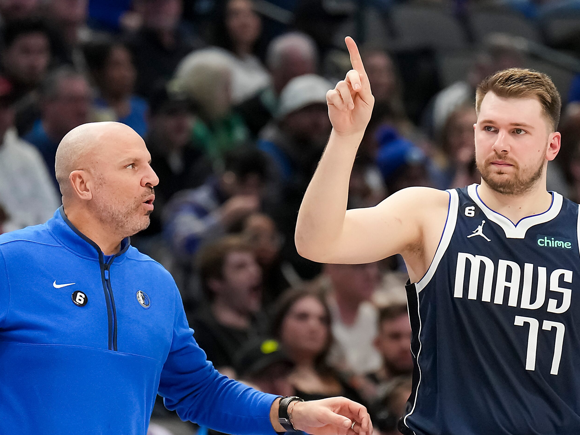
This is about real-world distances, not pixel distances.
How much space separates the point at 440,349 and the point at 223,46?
11799 mm

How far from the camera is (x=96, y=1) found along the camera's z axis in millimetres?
17295

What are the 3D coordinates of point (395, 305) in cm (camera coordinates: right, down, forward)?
(72, 60, 1182)

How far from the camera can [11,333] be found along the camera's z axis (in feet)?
17.8

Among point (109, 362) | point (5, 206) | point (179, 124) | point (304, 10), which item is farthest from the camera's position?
point (304, 10)

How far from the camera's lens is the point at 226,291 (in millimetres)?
11730

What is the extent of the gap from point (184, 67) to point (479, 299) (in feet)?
32.7

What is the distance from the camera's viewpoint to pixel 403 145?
51.4 feet

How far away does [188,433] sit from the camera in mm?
10215

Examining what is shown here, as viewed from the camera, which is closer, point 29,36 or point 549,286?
point 549,286

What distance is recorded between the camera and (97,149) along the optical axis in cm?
599

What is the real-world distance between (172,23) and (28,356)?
11.4 m

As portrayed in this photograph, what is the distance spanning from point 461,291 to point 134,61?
34.6 ft

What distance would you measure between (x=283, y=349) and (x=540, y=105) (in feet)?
16.8

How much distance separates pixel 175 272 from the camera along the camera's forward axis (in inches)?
487

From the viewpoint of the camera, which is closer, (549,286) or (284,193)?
(549,286)

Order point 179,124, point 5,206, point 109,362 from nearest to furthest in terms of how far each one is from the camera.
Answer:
1. point 109,362
2. point 5,206
3. point 179,124

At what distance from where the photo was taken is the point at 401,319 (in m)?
11.7

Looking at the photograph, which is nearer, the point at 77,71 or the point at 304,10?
the point at 77,71

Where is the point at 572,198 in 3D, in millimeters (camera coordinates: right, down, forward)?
(2479, -168, 15186)

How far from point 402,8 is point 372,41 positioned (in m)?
1.59

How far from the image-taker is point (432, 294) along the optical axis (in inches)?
234

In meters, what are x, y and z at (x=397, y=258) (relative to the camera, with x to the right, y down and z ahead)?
(0.91, 0.35, 14.63)
